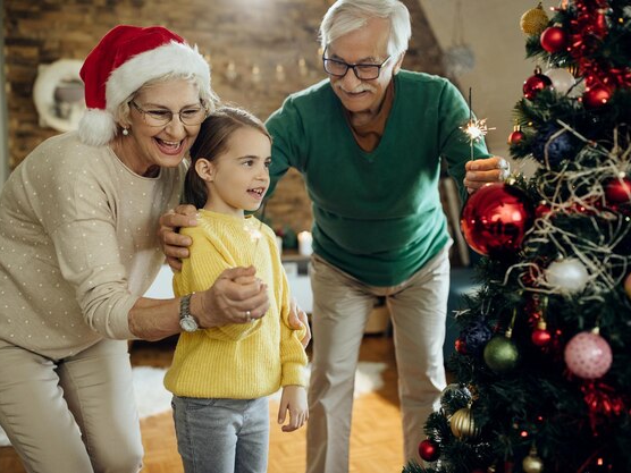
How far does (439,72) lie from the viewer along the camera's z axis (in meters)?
4.84

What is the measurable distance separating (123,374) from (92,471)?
24cm

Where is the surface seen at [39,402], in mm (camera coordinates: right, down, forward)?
(-622, 373, 1499)

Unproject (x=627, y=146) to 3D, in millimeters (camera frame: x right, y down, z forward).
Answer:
(523, -150, 1118)

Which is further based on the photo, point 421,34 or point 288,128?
point 421,34

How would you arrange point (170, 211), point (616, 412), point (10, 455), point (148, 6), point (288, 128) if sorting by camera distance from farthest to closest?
point (148, 6), point (10, 455), point (288, 128), point (170, 211), point (616, 412)

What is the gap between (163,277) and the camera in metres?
4.04

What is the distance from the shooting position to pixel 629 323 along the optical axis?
104 centimetres

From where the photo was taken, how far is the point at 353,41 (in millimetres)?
1726

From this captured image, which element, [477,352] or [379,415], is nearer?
[477,352]

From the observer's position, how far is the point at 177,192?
1.62m

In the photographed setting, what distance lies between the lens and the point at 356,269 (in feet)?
6.64

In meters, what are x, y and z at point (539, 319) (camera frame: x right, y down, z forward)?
(0.39, 0.14, 1.16)

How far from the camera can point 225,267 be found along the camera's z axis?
1.37m

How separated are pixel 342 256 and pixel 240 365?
73cm

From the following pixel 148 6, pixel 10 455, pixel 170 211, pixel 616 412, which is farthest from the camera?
pixel 148 6

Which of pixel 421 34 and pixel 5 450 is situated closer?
pixel 5 450

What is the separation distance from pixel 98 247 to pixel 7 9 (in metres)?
3.50

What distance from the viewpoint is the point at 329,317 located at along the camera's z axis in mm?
2043

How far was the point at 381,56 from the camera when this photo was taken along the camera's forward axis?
5.75ft

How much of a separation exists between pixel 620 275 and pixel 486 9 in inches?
107

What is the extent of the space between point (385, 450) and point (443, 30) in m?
2.80

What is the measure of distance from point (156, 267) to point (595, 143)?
1.06 m
